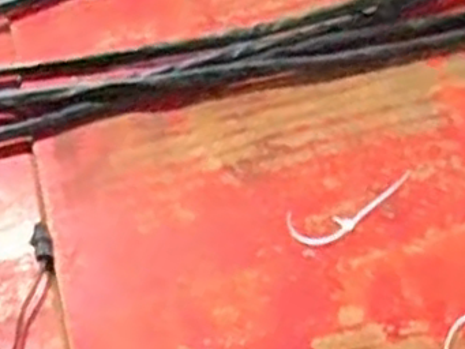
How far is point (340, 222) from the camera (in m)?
0.852
